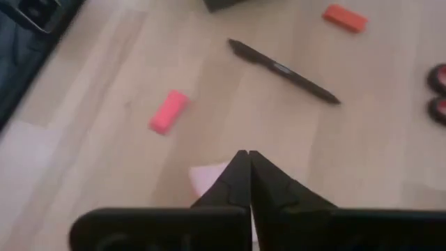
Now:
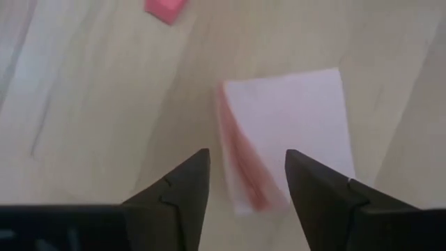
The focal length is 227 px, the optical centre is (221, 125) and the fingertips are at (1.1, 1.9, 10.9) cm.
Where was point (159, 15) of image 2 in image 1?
[157, 131]
